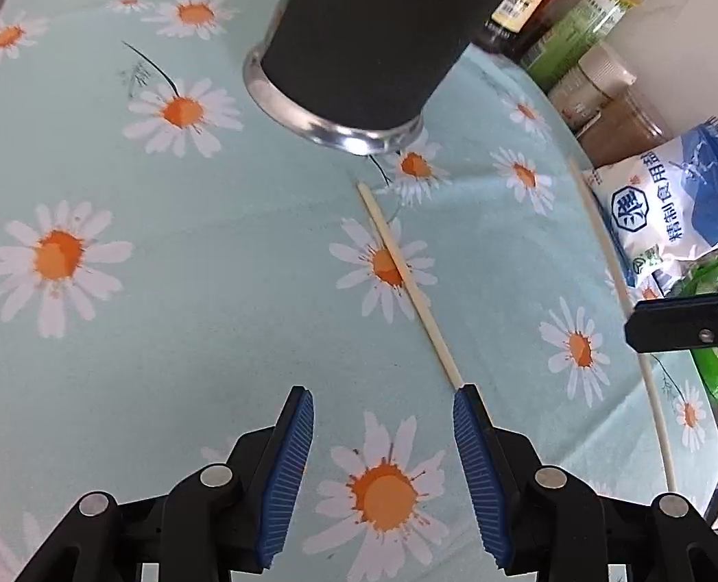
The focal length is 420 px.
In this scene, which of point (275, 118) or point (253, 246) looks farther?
point (275, 118)

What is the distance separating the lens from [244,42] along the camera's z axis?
232 mm

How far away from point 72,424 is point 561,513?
146 millimetres

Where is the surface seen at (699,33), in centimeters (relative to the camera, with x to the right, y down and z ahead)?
(32.3, -25.4, 25.0)

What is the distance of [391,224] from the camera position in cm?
21.0

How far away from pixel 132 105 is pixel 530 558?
0.24 m

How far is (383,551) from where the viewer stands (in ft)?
0.46

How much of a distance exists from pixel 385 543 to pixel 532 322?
0.14m

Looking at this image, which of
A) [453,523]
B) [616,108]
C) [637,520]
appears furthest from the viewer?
[616,108]

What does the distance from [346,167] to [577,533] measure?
196 millimetres

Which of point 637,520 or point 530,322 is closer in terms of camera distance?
point 637,520

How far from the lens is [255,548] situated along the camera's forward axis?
0.209 ft

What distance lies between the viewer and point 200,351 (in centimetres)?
14.7

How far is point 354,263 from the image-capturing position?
0.630ft

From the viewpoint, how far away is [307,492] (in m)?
0.14

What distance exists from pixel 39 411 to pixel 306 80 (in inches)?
7.45

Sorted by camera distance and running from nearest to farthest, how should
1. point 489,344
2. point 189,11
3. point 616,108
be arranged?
point 489,344 → point 189,11 → point 616,108

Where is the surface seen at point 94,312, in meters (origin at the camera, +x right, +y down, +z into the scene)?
(-0.099, 0.008, 0.136)

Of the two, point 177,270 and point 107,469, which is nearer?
point 107,469

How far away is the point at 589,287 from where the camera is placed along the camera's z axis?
0.26m

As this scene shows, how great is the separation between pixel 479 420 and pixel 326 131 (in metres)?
0.17

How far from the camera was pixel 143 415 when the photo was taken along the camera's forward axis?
129 millimetres

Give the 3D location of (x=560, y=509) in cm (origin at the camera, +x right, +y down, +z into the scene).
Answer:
(3.7, 4.1, 6.4)
